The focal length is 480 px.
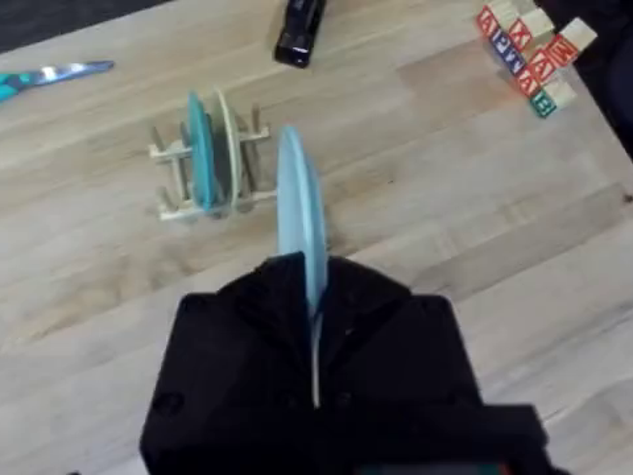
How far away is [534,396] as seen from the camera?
49.3 centimetres

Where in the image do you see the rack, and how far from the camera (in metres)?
[209, 169], 0.408 metres

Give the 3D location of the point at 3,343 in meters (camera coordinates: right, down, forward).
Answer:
(-0.297, 0.101, 0.454)

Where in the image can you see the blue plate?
[301,218]

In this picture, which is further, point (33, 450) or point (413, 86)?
point (413, 86)

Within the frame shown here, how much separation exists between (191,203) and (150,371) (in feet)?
0.55

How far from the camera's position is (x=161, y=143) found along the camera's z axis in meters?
0.49

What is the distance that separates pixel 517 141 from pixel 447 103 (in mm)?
92

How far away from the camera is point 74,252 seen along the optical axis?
481 mm

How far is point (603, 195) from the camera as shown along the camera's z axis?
0.56 m

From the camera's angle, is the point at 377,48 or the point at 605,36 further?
the point at 605,36

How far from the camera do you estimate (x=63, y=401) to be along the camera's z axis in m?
0.45

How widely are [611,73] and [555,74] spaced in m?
0.71

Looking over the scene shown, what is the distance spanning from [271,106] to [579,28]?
1.098 feet

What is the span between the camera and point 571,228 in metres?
0.54

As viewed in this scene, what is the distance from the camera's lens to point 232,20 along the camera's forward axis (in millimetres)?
565

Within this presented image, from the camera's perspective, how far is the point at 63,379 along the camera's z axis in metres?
0.45

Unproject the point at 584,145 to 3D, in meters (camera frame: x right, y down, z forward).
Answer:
(0.315, -0.108, 0.570)
